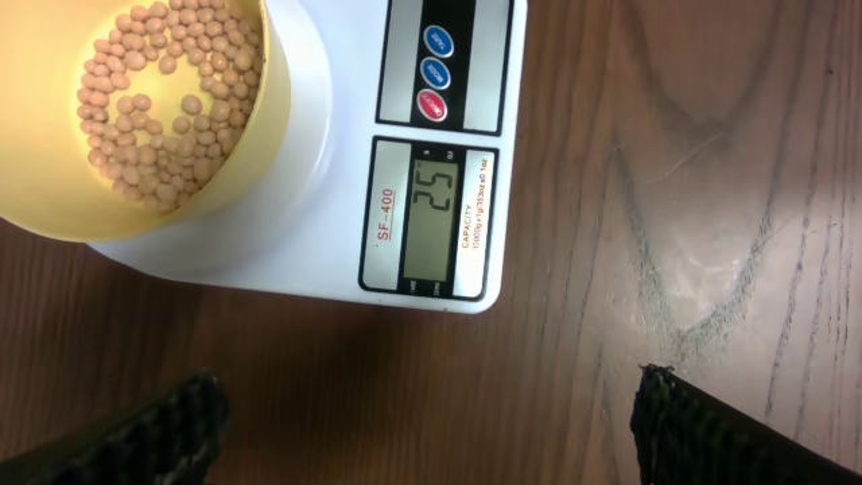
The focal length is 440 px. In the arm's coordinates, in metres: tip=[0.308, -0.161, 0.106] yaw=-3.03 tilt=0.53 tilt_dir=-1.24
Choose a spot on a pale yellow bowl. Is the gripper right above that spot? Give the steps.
Pale yellow bowl: at (39, 135)
Spot straight below the gripper: (461, 328)
Error right in the image: about -0.158 m
Error up in the image: about 0.079 m
Image right, in the arm's axes = (cos(yaw), sin(yaw)) = (cos(-3.03), sin(-3.03)) = (-0.994, -0.111)
Image up, in the arm's axes = (-sin(yaw), cos(yaw)) = (0.111, -0.994)
Move = error right * image right + error up * image up = -0.158 * (-0.994, -0.111) + 0.079 * (0.111, -0.994) = (0.166, -0.061) m
Goal = tip + move = (0.308, -0.161) + (0.166, -0.061) = (0.474, -0.222) m
Length of the move = sqrt(0.166^2 + (-0.061)^2) = 0.177 m
Lined up (within 0.02 m)? 0.177 >= 0.02, so no
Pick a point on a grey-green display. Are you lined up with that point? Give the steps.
Grey-green display: at (431, 249)
Spot straight below the gripper: (461, 328)
Error right in the image: about -0.012 m
Error up in the image: about 0.037 m
Image right, in the arm's axes = (cos(yaw), sin(yaw)) = (cos(-3.03), sin(-3.03)) = (-0.994, -0.111)
Image up, in the arm's axes = (-sin(yaw), cos(yaw)) = (0.111, -0.994)
Move = error right * image right + error up * image up = -0.012 * (-0.994, -0.111) + 0.037 * (0.111, -0.994) = (0.016, -0.035) m
Goal = tip + move = (0.308, -0.161) + (0.016, -0.035) = (0.324, -0.196) m
Length of the move = sqrt(0.016^2 + (-0.035)^2) = 0.038 m
Lined up (within 0.02 m)? 0.038 >= 0.02, so no
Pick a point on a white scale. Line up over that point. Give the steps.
White scale: at (303, 128)
Spot straight below the gripper: (461, 328)
Error right in the image: about -0.065 m
Error up in the image: about 0.088 m
Image right, in the arm's axes = (cos(yaw), sin(yaw)) = (cos(-3.03), sin(-3.03)) = (-0.994, -0.111)
Image up, in the arm's axes = (-sin(yaw), cos(yaw)) = (0.111, -0.994)
Move = error right * image right + error up * image up = -0.065 * (-0.994, -0.111) + 0.088 * (0.111, -0.994) = (0.074, -0.080) m
Goal = tip + move = (0.308, -0.161) + (0.074, -0.080) = (0.382, -0.241) m
Length of the move = sqrt(0.074^2 + (-0.080)^2) = 0.109 m
Lined up already (within 0.02 m)? 0.109 >= 0.02, so no
